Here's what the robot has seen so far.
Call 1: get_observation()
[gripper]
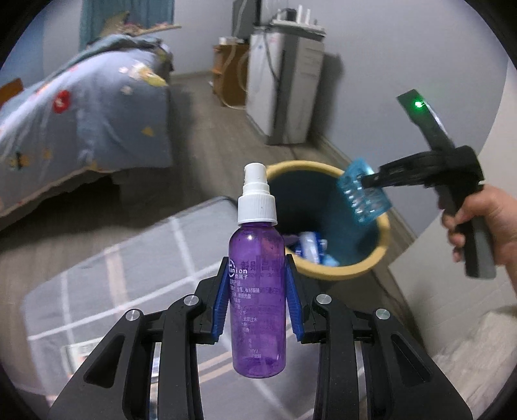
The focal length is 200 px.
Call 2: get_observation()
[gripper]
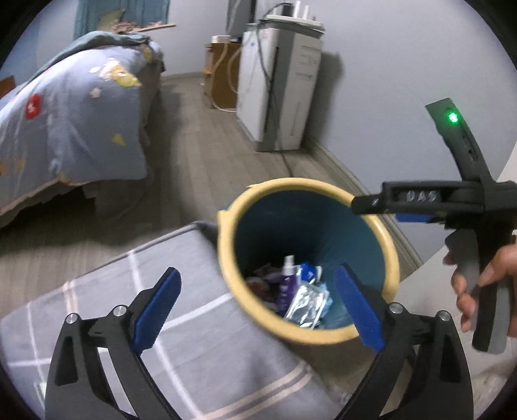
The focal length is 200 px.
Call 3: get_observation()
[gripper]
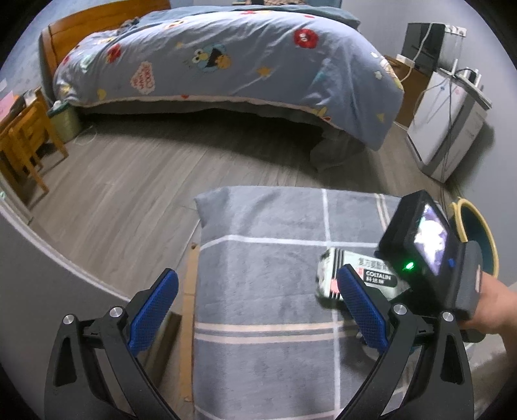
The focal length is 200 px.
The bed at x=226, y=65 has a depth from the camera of 52.5 cm.
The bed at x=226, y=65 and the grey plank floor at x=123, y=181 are 56.0 cm apart.
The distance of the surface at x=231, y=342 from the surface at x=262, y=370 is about 4.9 cm.
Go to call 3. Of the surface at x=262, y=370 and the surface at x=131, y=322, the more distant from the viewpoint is the surface at x=262, y=370.
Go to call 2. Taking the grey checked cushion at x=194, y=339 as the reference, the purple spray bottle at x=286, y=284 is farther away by 19.7 cm.
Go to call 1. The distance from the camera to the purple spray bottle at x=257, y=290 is 9.5 cm.
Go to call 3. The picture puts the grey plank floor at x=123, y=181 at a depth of 62.0 cm.
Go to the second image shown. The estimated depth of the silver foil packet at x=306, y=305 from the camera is 35.6 cm.
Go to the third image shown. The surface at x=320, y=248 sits 27.4 cm from the camera.
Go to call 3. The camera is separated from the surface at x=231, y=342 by 19.1 cm.
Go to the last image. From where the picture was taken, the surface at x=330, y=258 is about 24.7 cm away.
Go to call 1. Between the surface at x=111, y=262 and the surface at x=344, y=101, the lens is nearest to the surface at x=111, y=262.
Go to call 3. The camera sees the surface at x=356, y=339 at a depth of 19.9 cm.
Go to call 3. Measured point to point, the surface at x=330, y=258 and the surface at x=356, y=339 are 11.9 cm apart.
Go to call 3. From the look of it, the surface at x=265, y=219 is 29.3 cm from the camera.
